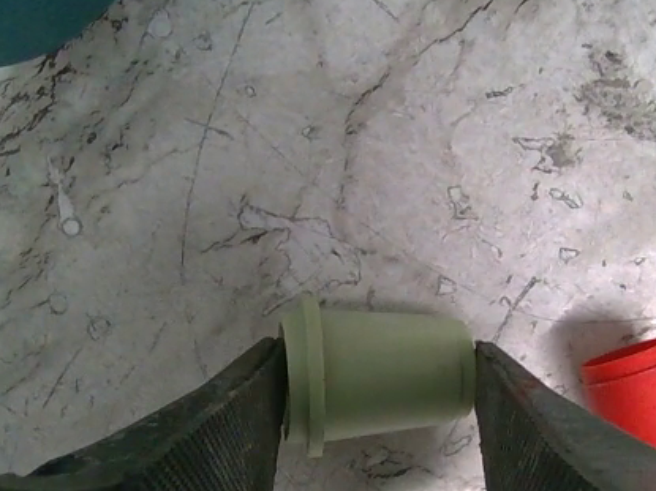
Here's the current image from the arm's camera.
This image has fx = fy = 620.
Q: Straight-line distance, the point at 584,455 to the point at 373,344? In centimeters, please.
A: 7.1 cm
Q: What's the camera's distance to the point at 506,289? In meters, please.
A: That's 0.158 m.
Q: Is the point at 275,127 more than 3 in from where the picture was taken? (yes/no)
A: yes
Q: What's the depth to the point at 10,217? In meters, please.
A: Maybe 0.169 m.
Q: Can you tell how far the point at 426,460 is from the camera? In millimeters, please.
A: 159 mm or so.
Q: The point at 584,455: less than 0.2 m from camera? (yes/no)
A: yes
